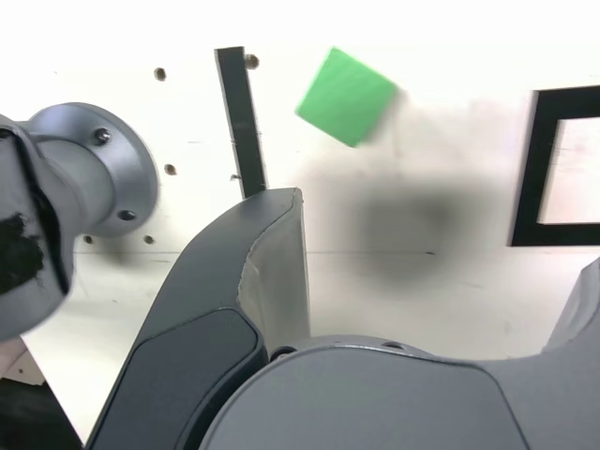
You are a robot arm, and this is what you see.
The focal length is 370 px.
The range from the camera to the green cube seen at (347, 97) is 19.3 cm.
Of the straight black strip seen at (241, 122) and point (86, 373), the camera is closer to the straight black strip seen at (241, 122).
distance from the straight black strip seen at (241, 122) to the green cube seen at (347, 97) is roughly 8.6 cm
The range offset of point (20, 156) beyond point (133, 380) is 12.4 cm.
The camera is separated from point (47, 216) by 20.6 cm.
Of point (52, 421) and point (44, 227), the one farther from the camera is point (52, 421).
